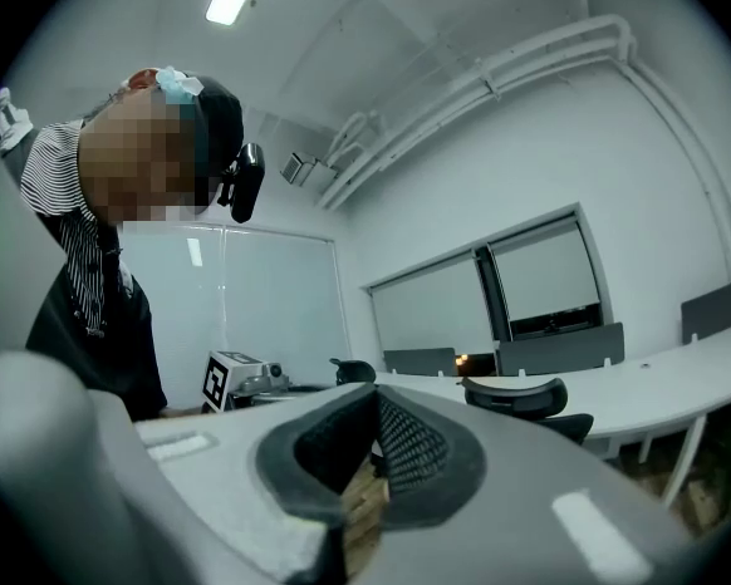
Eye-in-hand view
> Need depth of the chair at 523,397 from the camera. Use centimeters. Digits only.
37.4
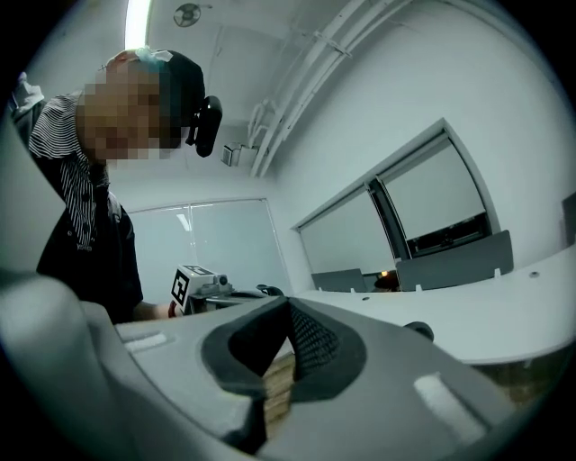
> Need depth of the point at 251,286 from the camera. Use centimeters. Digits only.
173.6
